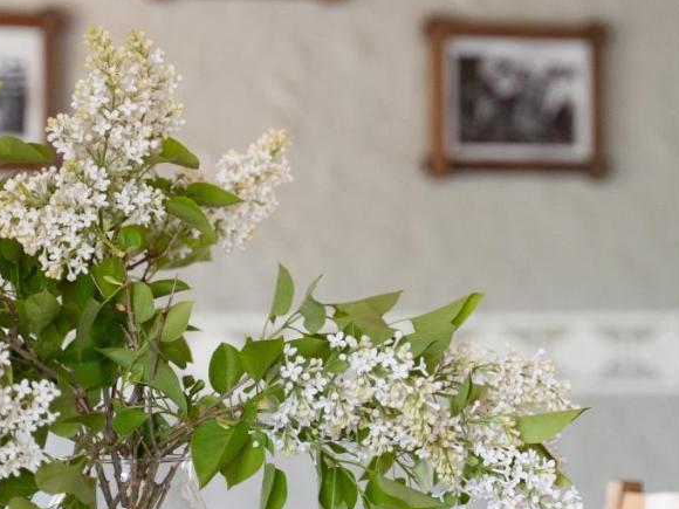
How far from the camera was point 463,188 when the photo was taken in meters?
4.27

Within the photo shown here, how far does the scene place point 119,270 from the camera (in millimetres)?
1520

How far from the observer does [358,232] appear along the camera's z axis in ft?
13.7

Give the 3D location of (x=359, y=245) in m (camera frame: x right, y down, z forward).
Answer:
(0.05, -0.02, 4.18)

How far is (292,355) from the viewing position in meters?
1.49

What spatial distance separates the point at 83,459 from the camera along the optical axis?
4.87 ft

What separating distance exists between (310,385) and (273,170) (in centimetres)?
26

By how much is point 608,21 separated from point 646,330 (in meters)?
0.78

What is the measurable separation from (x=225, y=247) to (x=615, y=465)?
2853mm

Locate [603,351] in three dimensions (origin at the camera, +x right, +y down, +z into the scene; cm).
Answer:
(65, 24, 434)

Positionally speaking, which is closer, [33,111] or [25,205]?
[25,205]

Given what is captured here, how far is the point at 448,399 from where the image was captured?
4.83ft

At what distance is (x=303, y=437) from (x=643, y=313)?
2997mm

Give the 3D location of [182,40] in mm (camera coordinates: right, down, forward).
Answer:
(-366, -498, 4115)

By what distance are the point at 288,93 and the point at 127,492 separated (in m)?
2.73

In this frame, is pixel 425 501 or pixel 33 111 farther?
pixel 33 111

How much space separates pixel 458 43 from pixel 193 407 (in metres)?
2.84

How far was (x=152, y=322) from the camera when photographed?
5.05ft

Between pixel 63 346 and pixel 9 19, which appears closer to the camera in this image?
pixel 63 346

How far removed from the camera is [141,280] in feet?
5.21

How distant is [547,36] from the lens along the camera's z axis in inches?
170
